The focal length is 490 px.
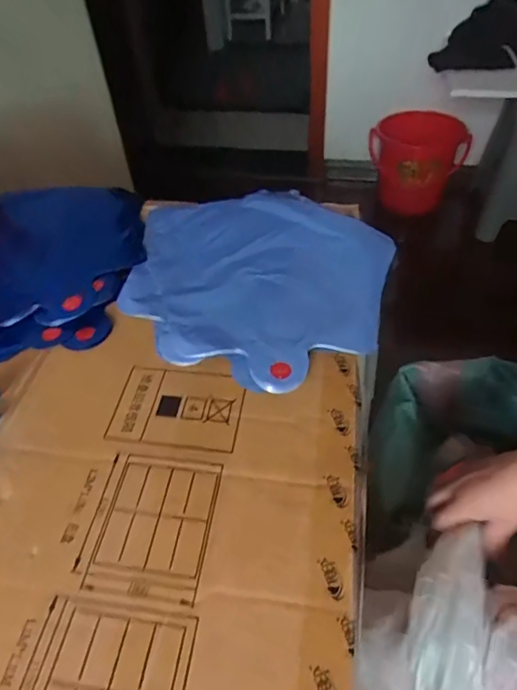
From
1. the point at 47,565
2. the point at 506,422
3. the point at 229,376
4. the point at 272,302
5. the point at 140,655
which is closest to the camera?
the point at 140,655

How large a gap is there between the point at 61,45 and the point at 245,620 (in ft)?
3.914

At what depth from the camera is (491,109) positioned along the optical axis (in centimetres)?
184.7

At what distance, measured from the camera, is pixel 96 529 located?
0.291 metres

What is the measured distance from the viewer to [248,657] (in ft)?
0.802

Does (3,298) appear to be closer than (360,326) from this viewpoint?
No

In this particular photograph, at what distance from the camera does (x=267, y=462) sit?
318 mm

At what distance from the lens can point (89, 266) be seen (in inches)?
17.48

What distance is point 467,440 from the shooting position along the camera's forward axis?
80.9 centimetres

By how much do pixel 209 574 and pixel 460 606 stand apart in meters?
0.256

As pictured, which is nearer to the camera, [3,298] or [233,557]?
[233,557]

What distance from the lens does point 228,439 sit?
0.329 m

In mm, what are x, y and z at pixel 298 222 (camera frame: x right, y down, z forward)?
(41, -126, 502)

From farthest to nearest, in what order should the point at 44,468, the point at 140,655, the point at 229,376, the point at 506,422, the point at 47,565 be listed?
the point at 506,422 → the point at 229,376 → the point at 44,468 → the point at 47,565 → the point at 140,655

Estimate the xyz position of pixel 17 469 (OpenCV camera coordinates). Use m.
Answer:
(-0.157, 0.081, 0.318)

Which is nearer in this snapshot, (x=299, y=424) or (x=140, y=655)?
(x=140, y=655)

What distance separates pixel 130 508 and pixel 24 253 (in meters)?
0.298

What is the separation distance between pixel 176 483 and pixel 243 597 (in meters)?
0.080

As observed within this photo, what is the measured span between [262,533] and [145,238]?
0.315 meters

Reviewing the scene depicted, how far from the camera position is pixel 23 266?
46.0 cm

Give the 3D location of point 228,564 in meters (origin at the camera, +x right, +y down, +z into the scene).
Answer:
(-0.017, 0.125, 0.276)

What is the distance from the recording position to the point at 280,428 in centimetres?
33.5

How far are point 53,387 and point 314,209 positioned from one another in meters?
0.316
